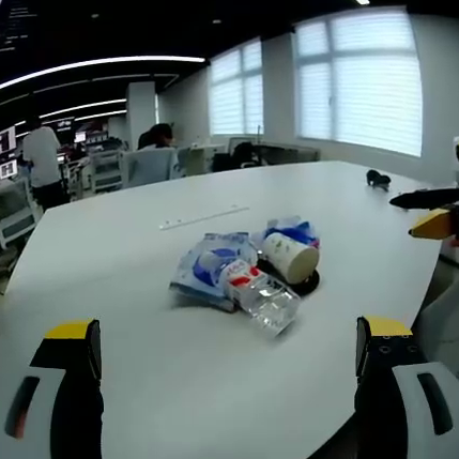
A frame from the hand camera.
Prompt: What's the grasp width for the white paper cup located at (295, 259)?
Options: 57 millimetres | 117 millimetres | 240 millimetres
Response: 57 millimetres

Prompt: Find the distance between the white paper cup located at (295, 259) and the camera.
Options: 206 millimetres | 324 millimetres | 801 millimetres | 509 millimetres
Response: 324 millimetres

